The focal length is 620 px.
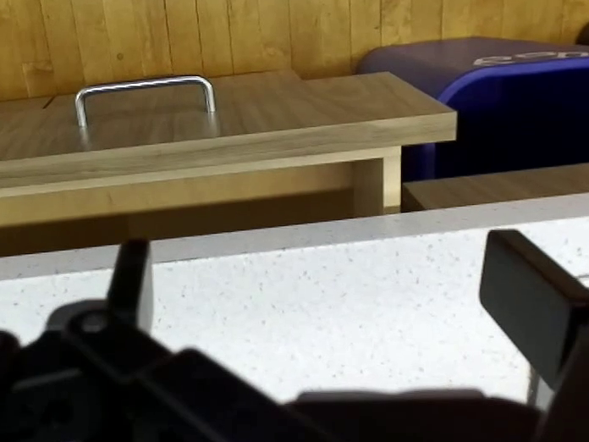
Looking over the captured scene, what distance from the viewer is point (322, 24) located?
1176mm

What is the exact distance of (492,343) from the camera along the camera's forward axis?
0.456 m

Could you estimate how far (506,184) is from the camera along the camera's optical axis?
55.2cm

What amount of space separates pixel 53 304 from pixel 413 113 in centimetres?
27.7

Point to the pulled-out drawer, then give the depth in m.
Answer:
(162,160), 0.414 m

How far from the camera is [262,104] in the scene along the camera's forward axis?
489mm

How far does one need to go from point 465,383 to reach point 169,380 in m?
0.409

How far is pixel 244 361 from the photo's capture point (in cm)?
42.8

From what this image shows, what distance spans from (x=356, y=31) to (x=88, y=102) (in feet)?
2.547

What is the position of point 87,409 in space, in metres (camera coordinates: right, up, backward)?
(-0.039, -0.036, -0.115)

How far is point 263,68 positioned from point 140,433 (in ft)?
3.748

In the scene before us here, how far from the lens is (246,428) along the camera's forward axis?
84 millimetres

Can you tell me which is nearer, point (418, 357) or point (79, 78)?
point (418, 357)

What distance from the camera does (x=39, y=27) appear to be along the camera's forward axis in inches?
42.25

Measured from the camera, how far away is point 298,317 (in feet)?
1.386

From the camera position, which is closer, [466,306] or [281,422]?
[281,422]

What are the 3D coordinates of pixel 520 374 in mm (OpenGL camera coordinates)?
(157, -108, -473)

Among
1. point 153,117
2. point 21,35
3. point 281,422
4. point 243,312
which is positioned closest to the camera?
point 281,422
